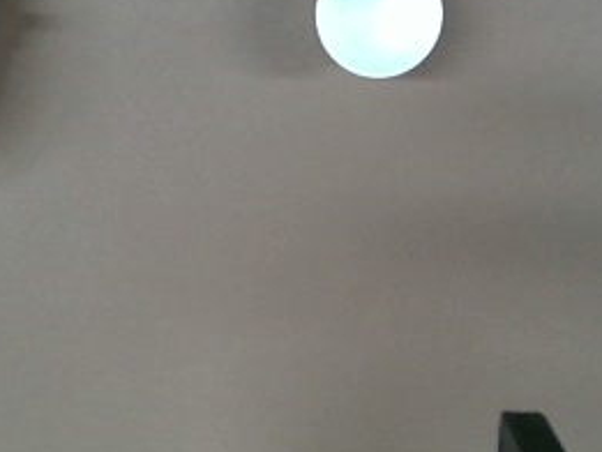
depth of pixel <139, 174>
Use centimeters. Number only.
64.9
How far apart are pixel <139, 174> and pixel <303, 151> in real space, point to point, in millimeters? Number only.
120
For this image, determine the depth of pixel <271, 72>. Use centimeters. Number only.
62.6
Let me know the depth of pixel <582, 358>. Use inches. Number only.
26.8
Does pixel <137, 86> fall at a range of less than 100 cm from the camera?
yes
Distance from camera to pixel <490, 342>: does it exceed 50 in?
no
